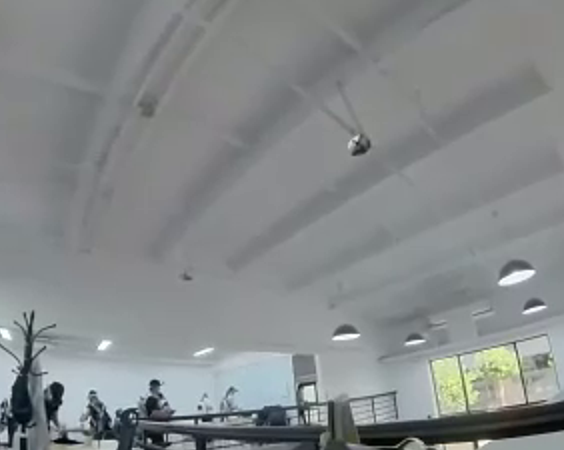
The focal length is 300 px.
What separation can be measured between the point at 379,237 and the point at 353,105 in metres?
2.696

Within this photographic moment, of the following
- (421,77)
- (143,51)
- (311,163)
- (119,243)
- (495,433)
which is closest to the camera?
(495,433)

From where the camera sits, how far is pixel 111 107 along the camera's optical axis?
258.7cm

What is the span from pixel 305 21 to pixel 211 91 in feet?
3.417

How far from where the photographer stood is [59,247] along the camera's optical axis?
4.358m

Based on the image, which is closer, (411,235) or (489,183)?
(489,183)

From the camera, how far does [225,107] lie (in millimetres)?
3012

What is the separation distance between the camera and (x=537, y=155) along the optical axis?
130.22 inches

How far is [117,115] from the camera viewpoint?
8.708ft

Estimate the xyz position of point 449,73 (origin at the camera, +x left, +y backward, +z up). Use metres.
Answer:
(-1.565, -2.661, 1.576)

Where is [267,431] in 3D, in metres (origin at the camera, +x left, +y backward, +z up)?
(0.099, -1.213, -0.957)

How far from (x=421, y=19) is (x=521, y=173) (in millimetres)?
2894

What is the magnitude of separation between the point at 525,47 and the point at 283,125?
8.212ft

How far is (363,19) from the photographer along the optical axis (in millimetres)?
2288

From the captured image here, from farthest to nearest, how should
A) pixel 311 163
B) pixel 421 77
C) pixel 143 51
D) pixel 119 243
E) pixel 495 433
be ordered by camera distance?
pixel 119 243, pixel 311 163, pixel 421 77, pixel 143 51, pixel 495 433

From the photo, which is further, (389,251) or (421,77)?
(389,251)

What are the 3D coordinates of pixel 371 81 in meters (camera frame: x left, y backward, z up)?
(-0.810, -2.806, 1.417)

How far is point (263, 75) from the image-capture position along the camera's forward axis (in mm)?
2747

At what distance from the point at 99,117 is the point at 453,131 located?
3.631m

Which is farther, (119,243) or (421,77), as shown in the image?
(119,243)

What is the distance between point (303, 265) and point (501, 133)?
405.6 centimetres

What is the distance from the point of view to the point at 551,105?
2.664m

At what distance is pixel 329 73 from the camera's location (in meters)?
2.726
